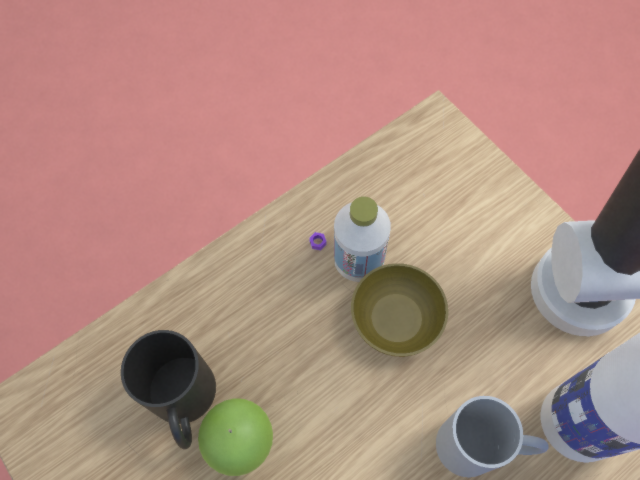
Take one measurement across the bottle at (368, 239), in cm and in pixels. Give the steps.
Physical size ≈ 6.0 cm
Edge pixels: (334, 239), (388, 239)
Apparent size = 388 − 334 = 54 px
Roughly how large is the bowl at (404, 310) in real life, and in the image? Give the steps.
Physical size ≈ 11.2 cm
Edge pixels: (351, 310), (447, 310)
Apparent size = 447 − 351 = 96 px
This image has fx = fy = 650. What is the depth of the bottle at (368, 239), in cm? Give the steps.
Depth = focal length × physical size / apparent size = 650 × 6.0 / 54 = 72.2 cm
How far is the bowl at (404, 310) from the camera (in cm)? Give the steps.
Depth = focal length × physical size / apparent size = 650 × 11.2 / 96 = 75.8 cm
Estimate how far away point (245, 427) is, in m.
0.67
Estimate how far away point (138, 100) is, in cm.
184.4
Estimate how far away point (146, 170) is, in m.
1.75
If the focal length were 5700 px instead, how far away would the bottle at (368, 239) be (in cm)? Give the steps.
Depth = focal length × physical size / apparent size = 5700 × 6.0 / 54 = 633.3 cm
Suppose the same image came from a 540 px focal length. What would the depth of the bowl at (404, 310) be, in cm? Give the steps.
Depth = focal length × physical size / apparent size = 540 × 11.2 / 96 = 63.0 cm
